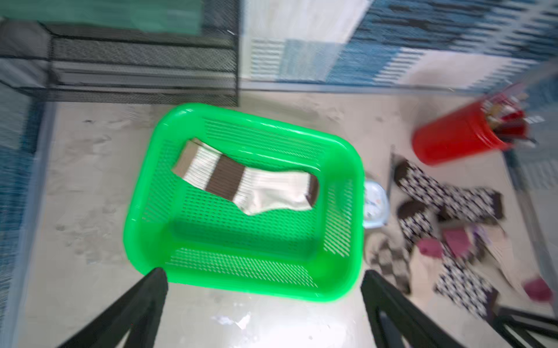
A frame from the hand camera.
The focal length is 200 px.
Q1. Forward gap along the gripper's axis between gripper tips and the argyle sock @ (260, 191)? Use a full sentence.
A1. For the fingertips to be even with the argyle sock @ (260, 191), the arm must advance 10.7 inches.

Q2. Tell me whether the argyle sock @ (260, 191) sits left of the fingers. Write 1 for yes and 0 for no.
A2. 1

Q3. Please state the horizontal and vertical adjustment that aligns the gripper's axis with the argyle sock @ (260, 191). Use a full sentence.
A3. The in-plane displacement from the gripper axis to the argyle sock @ (260, 191) amounts to 0.8 inches left and 5.0 inches down.

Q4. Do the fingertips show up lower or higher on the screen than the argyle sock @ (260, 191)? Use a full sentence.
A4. The fingertips are lower in the image.

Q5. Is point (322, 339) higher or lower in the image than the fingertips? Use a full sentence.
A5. In the image, point (322, 339) appears lower than the fingertips.

